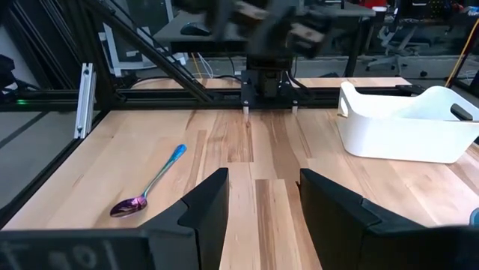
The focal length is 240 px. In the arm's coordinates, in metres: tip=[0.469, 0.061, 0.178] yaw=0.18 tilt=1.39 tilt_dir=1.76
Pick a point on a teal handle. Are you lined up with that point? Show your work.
Teal handle: pixel (148, 190)
Spot straight below the gripper: below the image
Gap right in the image ≈ -0.150 m
Gap up in the image ≈ 0.171 m
Image right, in the arm's axes = (cos(yaw), sin(yaw)) = (cos(0.18), sin(0.18)) = (0.984, 0.179)
Image up, in the arm's axes = (-sin(yaw), cos(yaw)) = (-0.179, 0.984)
Move = gap right × image right + gap up × image up = -0.150 × (0.984, 0.179) + 0.171 × (-0.179, 0.984) = (-0.178, 0.141) m
New position = tip + move = (0.469, 0.061) + (-0.178, 0.141) = (0.291, 0.202) m
Length of the move = √((-0.178)² + 0.141²) = 0.227 m
Lined up (within 0.02 m)? 0.227 ≥ 0.02, so no
